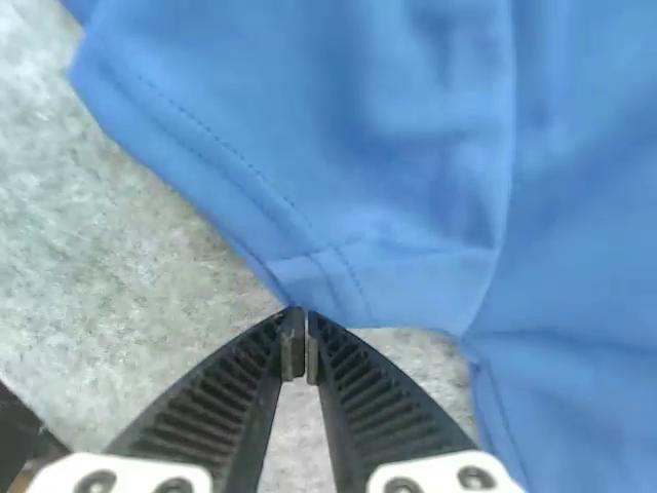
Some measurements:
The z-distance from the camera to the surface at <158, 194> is 14.1 centimetres.
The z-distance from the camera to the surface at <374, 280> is 13.9 centimetres.
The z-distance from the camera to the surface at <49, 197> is 14.4 centimetres.
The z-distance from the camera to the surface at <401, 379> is 10.2 centimetres.
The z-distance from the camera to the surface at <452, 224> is 13.3 centimetres.
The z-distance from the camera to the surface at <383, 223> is 13.3 centimetres.
